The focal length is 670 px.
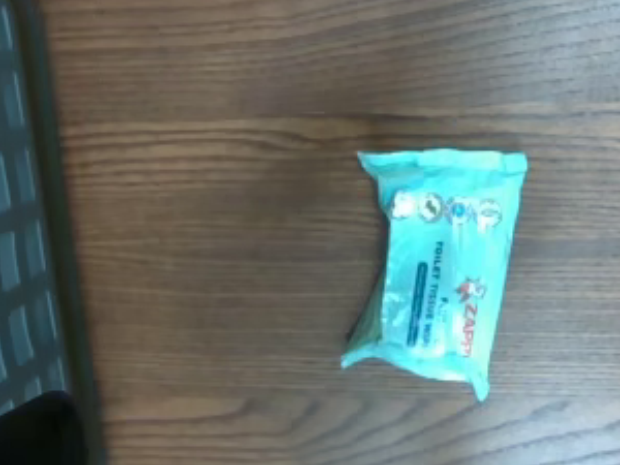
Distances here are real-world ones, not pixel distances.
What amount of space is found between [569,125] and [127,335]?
0.277 metres

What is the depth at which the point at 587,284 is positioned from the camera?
341 millimetres

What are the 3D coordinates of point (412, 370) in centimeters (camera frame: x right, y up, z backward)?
(5.4, -7.2, -35.2)

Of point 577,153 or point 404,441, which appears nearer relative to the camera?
point 577,153

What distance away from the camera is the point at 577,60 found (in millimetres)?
316

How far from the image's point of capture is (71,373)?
1.296ft

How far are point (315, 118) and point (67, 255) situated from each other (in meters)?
0.161

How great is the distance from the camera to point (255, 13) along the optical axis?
353 millimetres

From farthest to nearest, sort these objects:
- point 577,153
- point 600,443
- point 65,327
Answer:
point 65,327 → point 600,443 → point 577,153

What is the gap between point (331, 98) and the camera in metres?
0.353

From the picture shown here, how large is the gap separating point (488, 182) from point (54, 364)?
24.0cm

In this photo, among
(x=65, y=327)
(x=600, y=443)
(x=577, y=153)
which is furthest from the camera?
(x=65, y=327)

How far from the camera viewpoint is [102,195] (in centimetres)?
39.9

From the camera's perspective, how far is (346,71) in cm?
34.8

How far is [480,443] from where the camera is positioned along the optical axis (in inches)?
14.88

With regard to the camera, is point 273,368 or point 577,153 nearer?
point 577,153

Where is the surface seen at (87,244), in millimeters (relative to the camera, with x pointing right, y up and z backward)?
(-123, -6, -408)

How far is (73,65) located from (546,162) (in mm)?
259

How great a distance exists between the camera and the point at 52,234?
0.386m

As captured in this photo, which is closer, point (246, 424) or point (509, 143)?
point (509, 143)

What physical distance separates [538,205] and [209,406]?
0.223m

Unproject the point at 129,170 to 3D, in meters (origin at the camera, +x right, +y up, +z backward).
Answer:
(-0.097, 0.035, -0.391)

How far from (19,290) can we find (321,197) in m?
0.149
